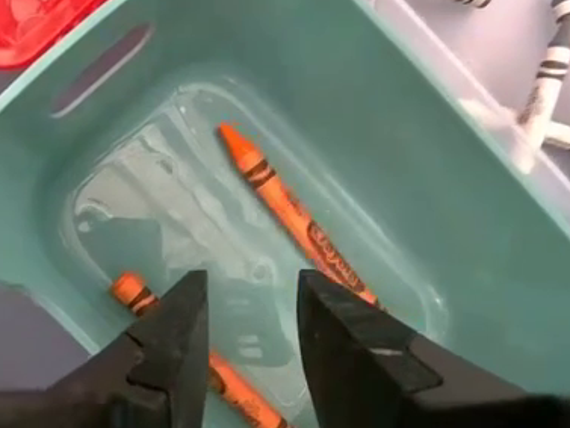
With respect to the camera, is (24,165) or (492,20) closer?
(24,165)

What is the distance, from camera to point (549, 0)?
0.21 m

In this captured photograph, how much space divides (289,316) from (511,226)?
0.07 metres

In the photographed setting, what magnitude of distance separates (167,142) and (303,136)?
0.05 meters

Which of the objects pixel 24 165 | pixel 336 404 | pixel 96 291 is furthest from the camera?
pixel 96 291

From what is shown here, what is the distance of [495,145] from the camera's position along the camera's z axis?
12.7 cm

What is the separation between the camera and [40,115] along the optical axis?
0.10 metres

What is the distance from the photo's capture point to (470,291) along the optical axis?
17.1cm

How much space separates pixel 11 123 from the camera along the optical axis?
0.10 m

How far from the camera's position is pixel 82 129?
0.13m

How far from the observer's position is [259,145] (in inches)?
6.55

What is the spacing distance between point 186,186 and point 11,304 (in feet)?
0.21

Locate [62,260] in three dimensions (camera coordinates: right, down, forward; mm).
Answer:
(-66, 14, 138)

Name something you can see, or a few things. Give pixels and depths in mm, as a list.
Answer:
- teal tray [27, 171]: 117 mm

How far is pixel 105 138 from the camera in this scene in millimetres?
147

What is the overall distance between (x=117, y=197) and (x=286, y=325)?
7.0cm

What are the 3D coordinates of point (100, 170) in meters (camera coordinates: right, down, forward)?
(-0.058, -0.014, 0.149)

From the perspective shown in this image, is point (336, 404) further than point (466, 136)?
No
